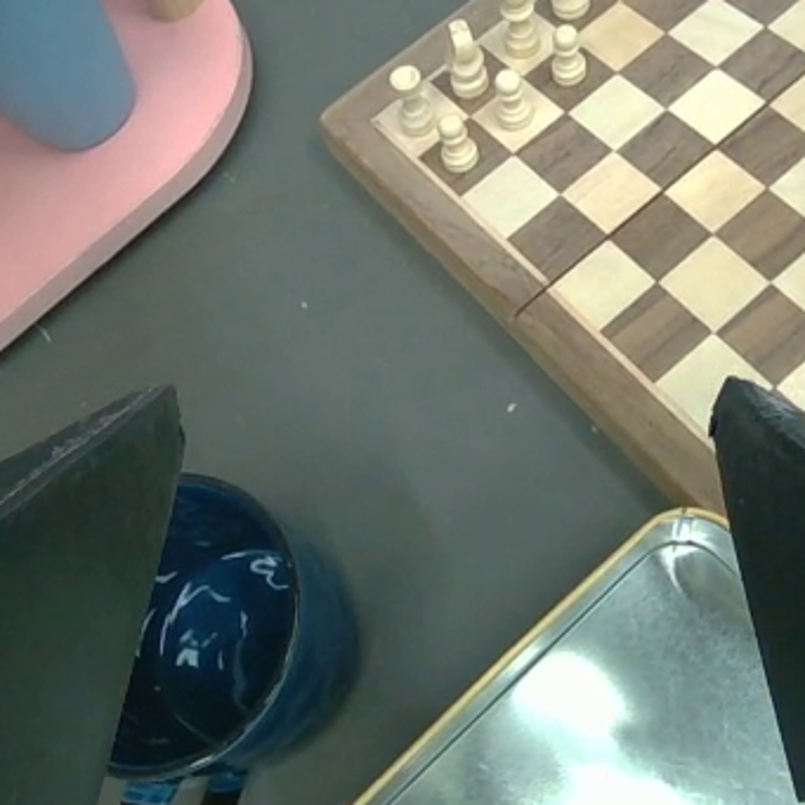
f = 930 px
How far off is the dark blue mug seen at (225,631) from the hand's fingertips? Use m. Roughly is fine.

The distance from the fingertips to the dark blue mug seen at (225,631) is 0.24 metres.

how far sideways is the silver tin seen at (614,737) from the tool tip
Use m. Roughly is fine.

The side offset from the fingertips to the silver tin seen at (614,737) works out to 0.06 metres right.

